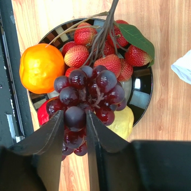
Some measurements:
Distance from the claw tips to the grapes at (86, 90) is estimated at 32mm.
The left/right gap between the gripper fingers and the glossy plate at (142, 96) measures 116mm right.
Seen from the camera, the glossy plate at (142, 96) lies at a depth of 290mm.
